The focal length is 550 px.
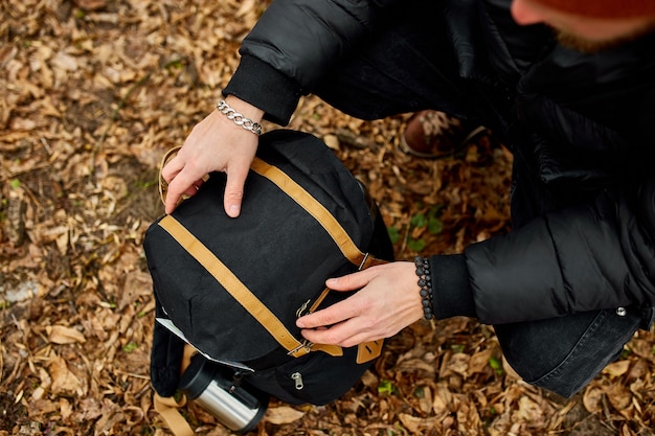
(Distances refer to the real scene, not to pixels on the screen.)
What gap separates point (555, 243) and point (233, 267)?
39.4 inches

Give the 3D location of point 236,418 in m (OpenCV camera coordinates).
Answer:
(-0.37, 0.82, 2.26)

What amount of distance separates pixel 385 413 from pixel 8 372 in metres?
1.69

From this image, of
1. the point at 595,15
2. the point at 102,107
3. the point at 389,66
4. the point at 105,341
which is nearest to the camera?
the point at 595,15

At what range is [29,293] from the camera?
8.65 ft

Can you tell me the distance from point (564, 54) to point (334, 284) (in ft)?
3.13

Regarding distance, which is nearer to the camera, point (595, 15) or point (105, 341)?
point (595, 15)

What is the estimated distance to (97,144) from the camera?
9.96 feet

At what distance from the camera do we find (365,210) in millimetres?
1930

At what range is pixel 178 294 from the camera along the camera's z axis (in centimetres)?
177

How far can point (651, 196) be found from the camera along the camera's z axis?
1.55 metres

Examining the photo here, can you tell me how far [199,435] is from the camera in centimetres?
239

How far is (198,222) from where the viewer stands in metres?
1.82

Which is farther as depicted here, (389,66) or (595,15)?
(389,66)

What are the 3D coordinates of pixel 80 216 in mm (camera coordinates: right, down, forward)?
(-1273, -5, 2840)

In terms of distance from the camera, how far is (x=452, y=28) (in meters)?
1.94

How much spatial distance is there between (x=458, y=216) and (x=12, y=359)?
7.25 ft

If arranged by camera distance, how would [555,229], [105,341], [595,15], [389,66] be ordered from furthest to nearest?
[105,341] → [389,66] → [555,229] → [595,15]

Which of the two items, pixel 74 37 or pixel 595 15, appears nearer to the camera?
pixel 595 15

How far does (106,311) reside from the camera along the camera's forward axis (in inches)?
104

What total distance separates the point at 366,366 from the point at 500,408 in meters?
0.66

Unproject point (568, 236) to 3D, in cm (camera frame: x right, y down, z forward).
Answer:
(74, 6, 168)

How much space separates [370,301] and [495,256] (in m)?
0.42
